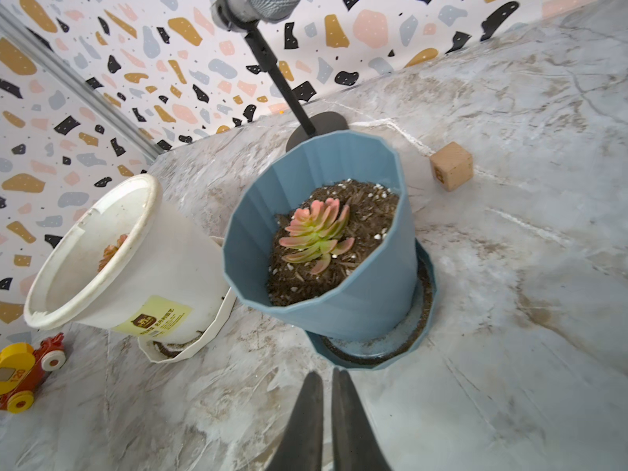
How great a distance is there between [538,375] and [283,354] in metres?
0.211

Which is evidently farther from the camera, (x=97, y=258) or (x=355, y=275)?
(x=97, y=258)

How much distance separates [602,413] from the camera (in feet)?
0.488

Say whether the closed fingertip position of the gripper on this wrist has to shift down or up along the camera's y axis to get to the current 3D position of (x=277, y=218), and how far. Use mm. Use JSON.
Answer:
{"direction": "up", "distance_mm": 65}

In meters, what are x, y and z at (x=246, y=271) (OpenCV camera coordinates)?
(-0.050, 0.025, 0.202)

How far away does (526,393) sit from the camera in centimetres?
16.9

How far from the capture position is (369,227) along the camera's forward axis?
7.60 inches

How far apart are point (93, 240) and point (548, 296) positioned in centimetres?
47.6

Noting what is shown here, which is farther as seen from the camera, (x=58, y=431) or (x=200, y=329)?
(x=58, y=431)

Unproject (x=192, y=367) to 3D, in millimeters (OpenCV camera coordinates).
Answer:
(-142, 146, 322)

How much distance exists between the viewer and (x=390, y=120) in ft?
1.242

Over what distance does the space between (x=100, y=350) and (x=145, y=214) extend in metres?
0.312

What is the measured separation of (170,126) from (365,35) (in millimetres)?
560

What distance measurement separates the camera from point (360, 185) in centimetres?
22.6

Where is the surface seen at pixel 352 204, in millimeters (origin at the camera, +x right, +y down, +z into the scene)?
(32, -24, 212)

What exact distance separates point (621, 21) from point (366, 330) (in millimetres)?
430

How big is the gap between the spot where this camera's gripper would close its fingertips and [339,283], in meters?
0.086

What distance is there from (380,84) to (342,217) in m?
0.342

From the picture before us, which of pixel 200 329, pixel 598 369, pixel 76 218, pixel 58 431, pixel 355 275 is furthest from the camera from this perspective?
pixel 76 218

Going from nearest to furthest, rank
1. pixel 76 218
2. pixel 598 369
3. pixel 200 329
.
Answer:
pixel 598 369 → pixel 200 329 → pixel 76 218

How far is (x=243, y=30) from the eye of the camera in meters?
0.302

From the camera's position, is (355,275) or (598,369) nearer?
(355,275)

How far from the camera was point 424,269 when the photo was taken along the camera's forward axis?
0.232 m

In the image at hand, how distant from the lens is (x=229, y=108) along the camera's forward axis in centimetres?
64.0

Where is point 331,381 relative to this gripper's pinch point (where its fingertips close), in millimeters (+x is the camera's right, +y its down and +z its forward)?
(11, 70, 138)

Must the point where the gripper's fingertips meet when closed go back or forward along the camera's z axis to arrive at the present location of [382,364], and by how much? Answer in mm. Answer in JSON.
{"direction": "forward", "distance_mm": 109}

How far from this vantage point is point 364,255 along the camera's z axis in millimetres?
183
